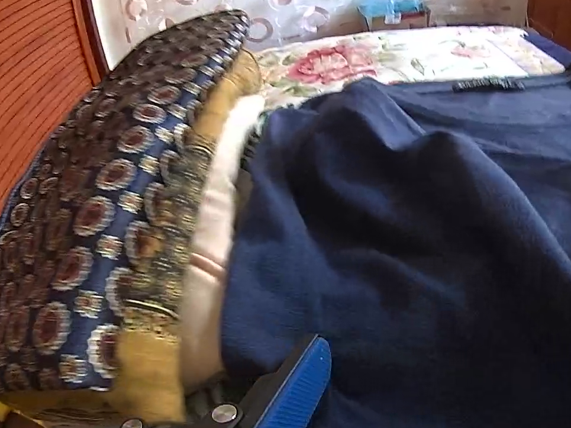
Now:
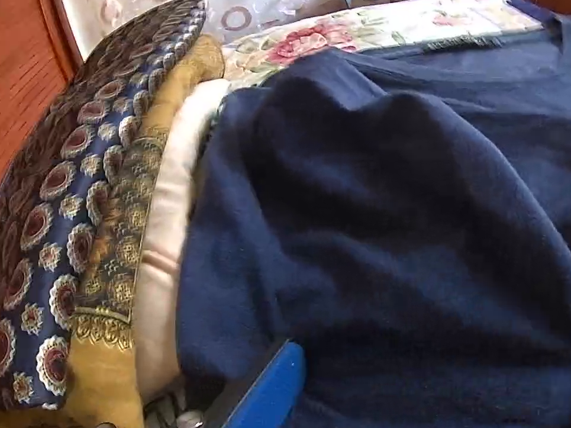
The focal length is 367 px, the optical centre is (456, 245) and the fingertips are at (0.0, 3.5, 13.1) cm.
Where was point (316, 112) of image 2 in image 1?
[360, 142]
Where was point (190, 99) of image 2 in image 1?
[233, 112]
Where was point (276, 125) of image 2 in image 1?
[320, 149]
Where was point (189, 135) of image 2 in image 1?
[232, 147]
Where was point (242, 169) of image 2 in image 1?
[287, 186]
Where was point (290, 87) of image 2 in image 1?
[338, 117]
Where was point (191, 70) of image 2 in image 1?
[235, 83]
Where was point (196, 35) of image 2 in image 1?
[238, 50]
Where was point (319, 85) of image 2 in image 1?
[364, 117]
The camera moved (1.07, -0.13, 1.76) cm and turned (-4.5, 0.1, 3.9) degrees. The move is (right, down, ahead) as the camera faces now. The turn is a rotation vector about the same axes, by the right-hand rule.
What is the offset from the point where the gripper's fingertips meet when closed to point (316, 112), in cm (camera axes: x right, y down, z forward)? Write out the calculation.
Match in image 1: (360, 142)
Lens distortion: too large to triangulate
Estimated depth: about 14.2 cm
Right of the camera: about -6.0 cm
Down from the camera: about -5.7 cm
Offset = (right, down, depth) - fingertips = (-6.0, -5.7, 14.2) - (0.0, 3.5, 13.1) = (-6.0, -9.2, 1.1) cm
Would closing now pinch that exact spot? no
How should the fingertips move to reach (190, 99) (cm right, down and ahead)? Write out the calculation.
Match in image 1: (233, 112)
Lens distortion: too large to triangulate
Estimated depth: about 15.6 cm
Right of the camera: about -15.2 cm
Down from the camera: about -8.3 cm
Offset = (right, down, depth) - fingertips = (-15.2, -8.3, 15.6) - (0.0, 3.5, 13.1) = (-15.2, -11.8, 2.5) cm
Would closing now pinch that exact spot? no
